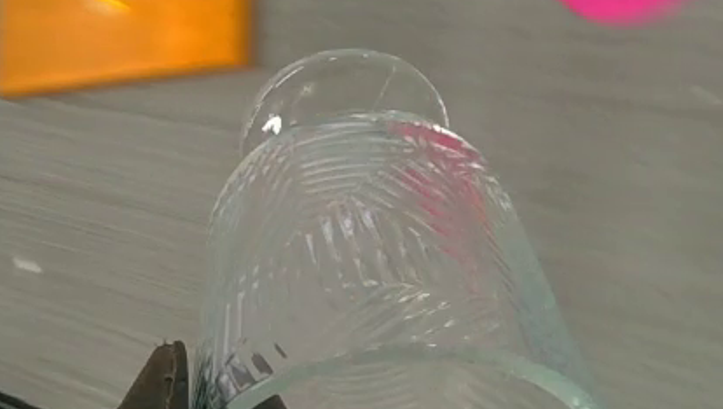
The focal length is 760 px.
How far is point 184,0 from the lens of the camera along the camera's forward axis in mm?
493

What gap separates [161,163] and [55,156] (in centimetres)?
9.4

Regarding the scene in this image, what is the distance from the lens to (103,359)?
0.505m

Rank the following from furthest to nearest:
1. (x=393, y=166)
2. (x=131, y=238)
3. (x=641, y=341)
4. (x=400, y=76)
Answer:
(x=131, y=238) → (x=400, y=76) → (x=641, y=341) → (x=393, y=166)

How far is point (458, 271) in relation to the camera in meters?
0.125

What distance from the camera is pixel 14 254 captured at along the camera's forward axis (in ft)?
1.767

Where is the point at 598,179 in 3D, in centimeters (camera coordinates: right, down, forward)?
(12.1, -1.2, 42.8)

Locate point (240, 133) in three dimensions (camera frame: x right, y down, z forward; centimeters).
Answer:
(-8.0, -4.6, 49.3)

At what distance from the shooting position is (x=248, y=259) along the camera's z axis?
0.132 metres

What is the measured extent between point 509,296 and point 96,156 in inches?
17.91

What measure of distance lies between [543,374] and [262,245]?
5.1 cm

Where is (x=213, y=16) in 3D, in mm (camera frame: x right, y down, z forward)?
(-95, -119, 484)

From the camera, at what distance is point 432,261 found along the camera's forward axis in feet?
0.409

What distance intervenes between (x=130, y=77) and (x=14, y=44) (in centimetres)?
10.5

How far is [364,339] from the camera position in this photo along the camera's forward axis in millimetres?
110

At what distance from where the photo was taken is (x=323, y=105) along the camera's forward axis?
476mm

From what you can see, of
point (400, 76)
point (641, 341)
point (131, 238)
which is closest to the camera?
point (641, 341)

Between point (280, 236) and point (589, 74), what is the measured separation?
0.339 meters

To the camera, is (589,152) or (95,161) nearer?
(589,152)

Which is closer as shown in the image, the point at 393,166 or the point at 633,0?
the point at 393,166

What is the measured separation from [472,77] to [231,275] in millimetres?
342

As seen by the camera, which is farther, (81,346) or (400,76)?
(81,346)

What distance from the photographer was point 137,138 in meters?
0.516
